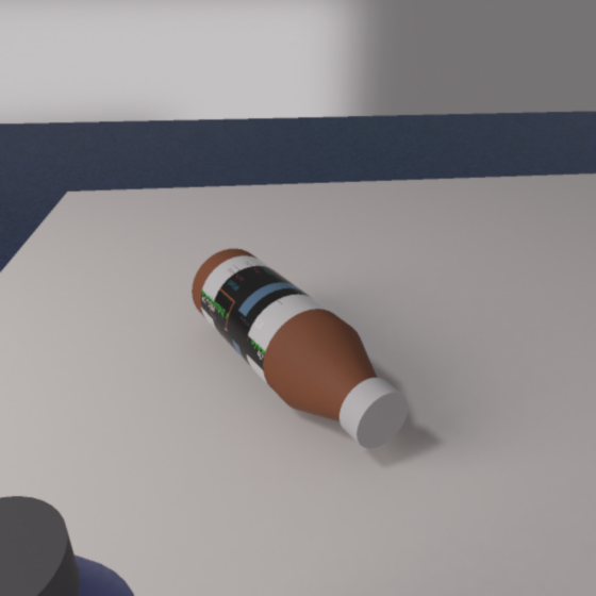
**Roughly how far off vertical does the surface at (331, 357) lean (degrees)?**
61

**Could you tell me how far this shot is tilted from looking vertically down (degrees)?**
62

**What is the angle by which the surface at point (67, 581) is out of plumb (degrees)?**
0

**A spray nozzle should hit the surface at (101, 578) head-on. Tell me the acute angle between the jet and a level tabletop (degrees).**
30

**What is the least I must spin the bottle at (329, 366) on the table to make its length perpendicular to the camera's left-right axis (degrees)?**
32

